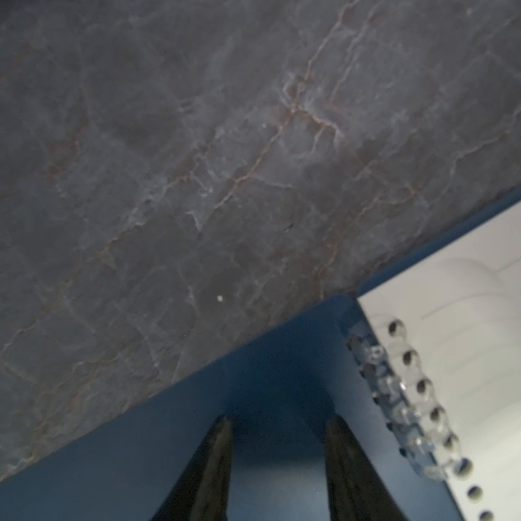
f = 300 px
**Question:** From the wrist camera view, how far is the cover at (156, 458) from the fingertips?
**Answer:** 42 millimetres

